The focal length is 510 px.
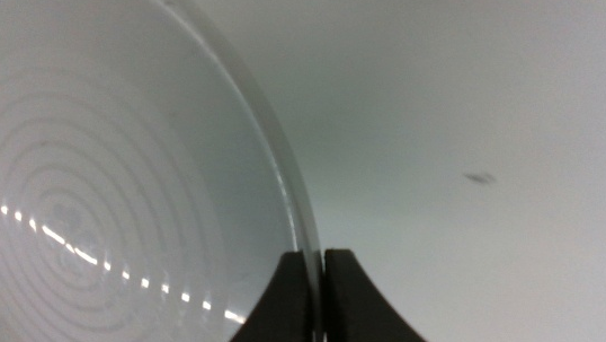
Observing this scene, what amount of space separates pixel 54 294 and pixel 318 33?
14.0cm

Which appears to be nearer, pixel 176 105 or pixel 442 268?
pixel 176 105

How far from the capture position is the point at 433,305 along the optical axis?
21.1 cm

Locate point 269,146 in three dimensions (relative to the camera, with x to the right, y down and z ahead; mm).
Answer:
(-15, -11, 226)

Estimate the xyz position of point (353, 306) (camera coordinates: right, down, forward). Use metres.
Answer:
(0.009, 0.024, 0.091)

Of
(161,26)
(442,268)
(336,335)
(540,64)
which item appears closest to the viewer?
(336,335)

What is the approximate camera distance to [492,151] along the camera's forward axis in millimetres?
194

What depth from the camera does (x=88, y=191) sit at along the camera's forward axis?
15.9 cm

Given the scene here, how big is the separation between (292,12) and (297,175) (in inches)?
2.69

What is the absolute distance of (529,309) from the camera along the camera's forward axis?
0.198 m

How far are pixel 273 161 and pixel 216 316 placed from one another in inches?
3.30

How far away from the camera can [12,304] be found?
7.27 inches

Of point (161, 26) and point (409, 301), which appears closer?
point (161, 26)

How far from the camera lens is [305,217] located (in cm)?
22.4

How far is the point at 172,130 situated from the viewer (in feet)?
0.482

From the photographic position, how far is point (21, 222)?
0.563ft

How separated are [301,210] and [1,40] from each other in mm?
128

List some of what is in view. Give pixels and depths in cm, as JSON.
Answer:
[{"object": "grey bowl", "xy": [91, 203], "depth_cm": 16.0}]
